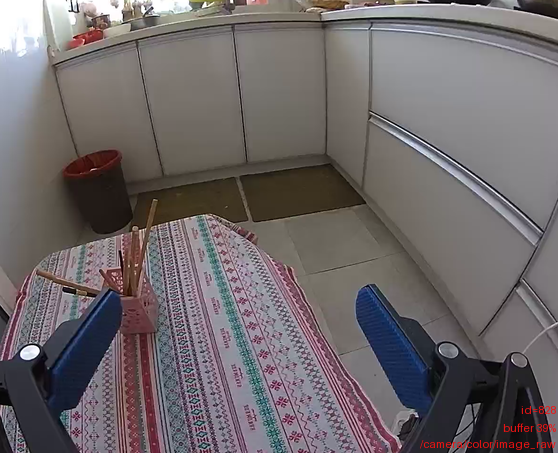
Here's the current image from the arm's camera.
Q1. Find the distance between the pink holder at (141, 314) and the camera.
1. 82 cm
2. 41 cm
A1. 2

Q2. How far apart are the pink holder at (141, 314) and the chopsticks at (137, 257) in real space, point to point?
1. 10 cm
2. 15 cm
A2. 1

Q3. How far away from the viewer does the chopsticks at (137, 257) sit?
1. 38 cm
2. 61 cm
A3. 1

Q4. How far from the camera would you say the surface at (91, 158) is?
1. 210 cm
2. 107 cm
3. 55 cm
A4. 2

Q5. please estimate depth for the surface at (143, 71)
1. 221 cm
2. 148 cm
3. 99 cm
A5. 3

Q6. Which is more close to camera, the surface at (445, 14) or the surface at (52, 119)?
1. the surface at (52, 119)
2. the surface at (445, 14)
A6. 2

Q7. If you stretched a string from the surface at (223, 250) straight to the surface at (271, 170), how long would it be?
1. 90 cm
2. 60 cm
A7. 1

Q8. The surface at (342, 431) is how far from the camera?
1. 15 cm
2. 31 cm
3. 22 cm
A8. 2

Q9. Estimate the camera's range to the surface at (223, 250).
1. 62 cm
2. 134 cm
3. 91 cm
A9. 1

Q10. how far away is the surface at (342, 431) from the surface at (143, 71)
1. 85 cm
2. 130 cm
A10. 2

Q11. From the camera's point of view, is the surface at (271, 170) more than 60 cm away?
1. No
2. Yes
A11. 2

